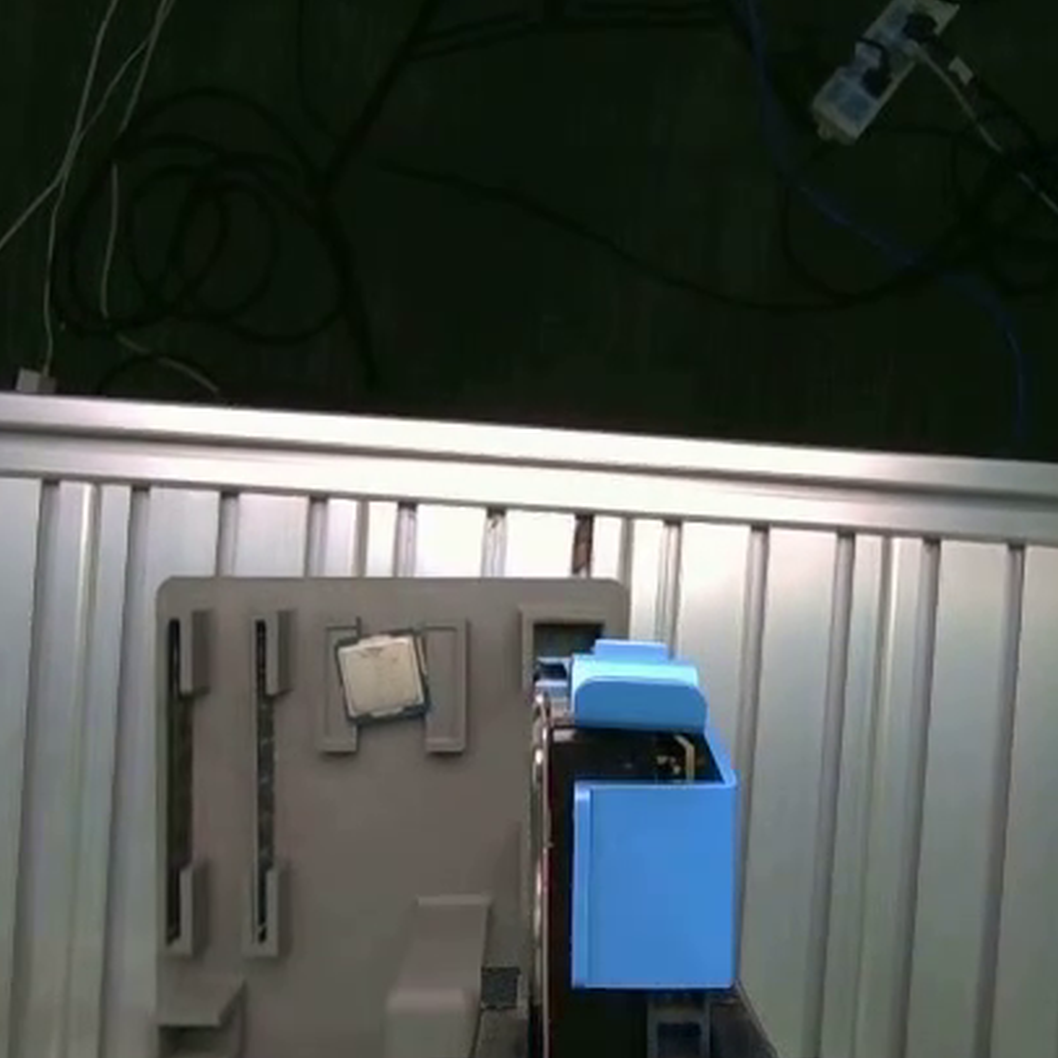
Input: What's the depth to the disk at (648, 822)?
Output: Depth: 12 cm.
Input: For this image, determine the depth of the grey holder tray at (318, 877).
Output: Around 45 cm.
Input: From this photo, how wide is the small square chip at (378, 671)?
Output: About 3 cm.
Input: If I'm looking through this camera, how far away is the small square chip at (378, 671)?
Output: Roughly 44 cm.
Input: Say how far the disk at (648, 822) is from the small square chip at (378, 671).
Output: I'd say 33 cm.
